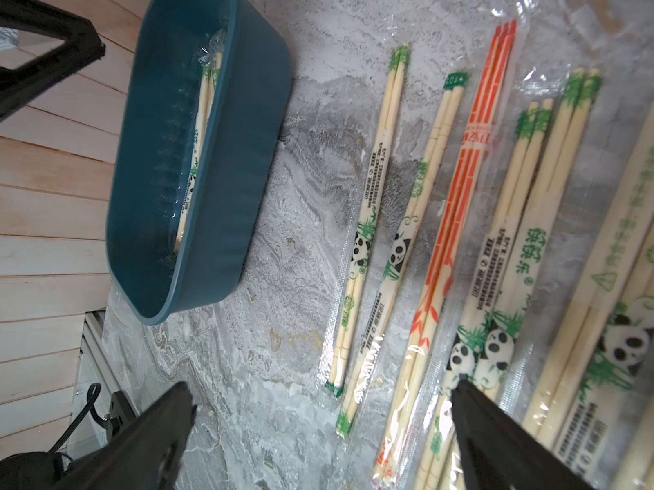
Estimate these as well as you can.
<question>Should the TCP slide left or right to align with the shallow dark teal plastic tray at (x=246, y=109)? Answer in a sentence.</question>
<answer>To grasp the shallow dark teal plastic tray at (x=246, y=109), the jaws have to slide left.</answer>
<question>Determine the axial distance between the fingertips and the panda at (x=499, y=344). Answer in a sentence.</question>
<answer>Projected onto the approach axis, the distance from the fingertips to the panda at (x=499, y=344) comes to 1.1 inches.</answer>
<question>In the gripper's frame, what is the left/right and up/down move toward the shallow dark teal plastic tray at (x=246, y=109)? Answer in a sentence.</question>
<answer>The sideways and vertical offset from the gripper's axis to the shallow dark teal plastic tray at (x=246, y=109) is 2.1 inches left and 3.1 inches up.</answer>
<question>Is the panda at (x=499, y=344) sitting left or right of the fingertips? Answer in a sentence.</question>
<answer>Aligning the TCP with the panda at (x=499, y=344) requires a shift to the right.</answer>
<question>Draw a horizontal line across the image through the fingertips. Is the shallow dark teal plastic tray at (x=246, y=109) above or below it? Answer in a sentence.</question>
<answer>The shallow dark teal plastic tray at (x=246, y=109) appears above the fingertips in the image.</answer>
